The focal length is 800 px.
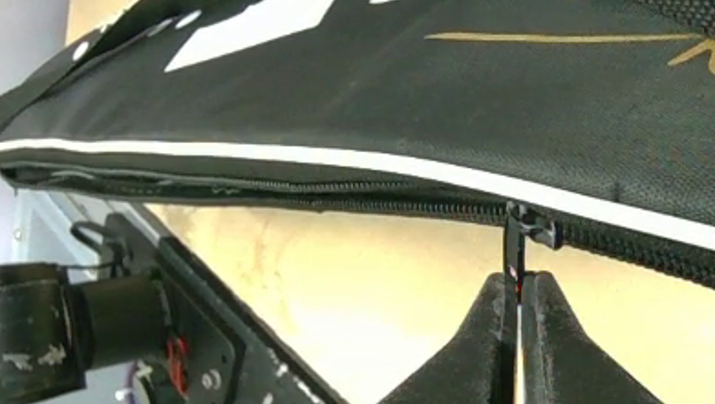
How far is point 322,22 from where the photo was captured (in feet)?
0.85

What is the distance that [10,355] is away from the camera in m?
0.53

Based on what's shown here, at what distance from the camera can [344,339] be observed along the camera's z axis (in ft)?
1.57

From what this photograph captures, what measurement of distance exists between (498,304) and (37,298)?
0.48 meters

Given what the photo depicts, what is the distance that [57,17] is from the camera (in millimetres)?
792

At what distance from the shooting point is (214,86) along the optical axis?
10.53 inches

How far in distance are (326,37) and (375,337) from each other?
0.25 m

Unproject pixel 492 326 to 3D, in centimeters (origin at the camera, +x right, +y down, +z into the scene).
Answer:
(1.9, 1.7, 11.0)

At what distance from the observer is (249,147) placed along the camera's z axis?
195 millimetres

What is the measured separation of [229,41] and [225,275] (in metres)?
0.30

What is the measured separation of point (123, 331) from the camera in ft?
1.93

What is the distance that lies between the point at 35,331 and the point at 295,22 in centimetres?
34.5

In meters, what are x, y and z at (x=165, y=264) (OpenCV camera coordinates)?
(-0.137, 0.046, 0.628)

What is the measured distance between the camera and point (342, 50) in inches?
8.91

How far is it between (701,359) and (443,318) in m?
0.15

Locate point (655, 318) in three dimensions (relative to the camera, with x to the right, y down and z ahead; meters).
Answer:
(0.123, 0.049, 0.313)

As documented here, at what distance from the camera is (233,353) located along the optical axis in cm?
55.9
